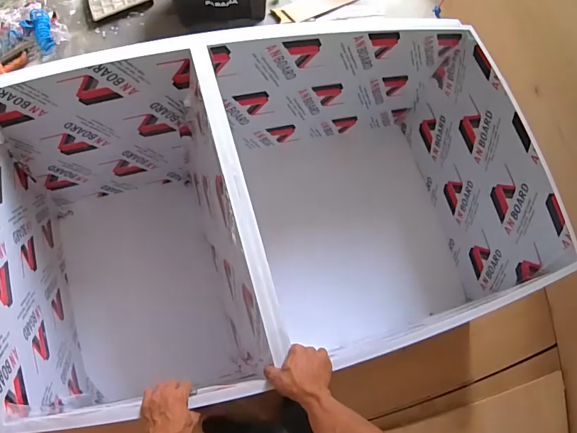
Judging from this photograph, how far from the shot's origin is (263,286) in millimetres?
750

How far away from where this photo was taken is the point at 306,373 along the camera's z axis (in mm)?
660

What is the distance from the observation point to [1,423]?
57.1 centimetres

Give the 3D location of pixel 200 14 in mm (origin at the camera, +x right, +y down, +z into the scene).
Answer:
(-352, -856, 1691)

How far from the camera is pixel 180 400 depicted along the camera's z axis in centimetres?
63.6

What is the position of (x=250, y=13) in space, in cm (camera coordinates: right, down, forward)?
(-14.4, -87.0, 173.8)

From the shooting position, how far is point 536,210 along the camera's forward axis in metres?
1.038

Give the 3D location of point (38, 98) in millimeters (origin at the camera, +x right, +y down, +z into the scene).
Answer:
(-567, -277, 866)

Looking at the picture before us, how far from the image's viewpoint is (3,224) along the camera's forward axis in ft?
2.659

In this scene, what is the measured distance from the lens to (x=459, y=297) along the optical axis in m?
1.385

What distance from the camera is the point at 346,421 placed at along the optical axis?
51.1cm

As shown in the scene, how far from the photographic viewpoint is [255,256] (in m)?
0.768
